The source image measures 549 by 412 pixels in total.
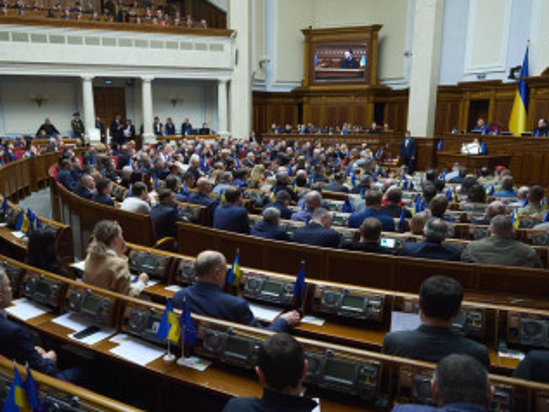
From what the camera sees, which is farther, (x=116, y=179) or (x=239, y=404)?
(x=116, y=179)

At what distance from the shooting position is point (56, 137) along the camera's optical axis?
14.8 m

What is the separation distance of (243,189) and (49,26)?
10.5m

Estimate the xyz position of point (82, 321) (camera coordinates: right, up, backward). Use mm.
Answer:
(-1413, -842, -3351)

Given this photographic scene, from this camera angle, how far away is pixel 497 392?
2.43 meters

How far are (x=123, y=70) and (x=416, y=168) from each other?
1029cm

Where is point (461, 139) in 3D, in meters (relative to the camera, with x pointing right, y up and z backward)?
(5.28, 1.92, -15.08)

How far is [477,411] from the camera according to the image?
187 cm

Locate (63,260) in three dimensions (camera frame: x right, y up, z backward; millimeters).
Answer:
(-2552, -657, -5494)

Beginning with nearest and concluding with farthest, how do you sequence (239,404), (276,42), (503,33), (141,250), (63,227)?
(239,404) < (141,250) < (63,227) < (503,33) < (276,42)

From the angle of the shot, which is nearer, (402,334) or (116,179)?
(402,334)

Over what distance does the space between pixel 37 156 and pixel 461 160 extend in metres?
11.8

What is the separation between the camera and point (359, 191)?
9.29 meters

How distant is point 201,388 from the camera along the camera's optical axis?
8.77ft

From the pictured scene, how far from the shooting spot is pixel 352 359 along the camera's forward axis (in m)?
2.61

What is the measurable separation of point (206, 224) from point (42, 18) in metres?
11.7

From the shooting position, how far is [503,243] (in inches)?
178

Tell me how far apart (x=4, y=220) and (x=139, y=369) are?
4.05m

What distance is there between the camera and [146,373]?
2.98 m

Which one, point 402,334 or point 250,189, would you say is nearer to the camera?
point 402,334

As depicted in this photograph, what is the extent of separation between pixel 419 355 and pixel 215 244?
3163mm

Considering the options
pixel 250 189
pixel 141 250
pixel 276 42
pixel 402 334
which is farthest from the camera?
pixel 276 42

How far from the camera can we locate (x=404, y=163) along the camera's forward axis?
53.4 feet
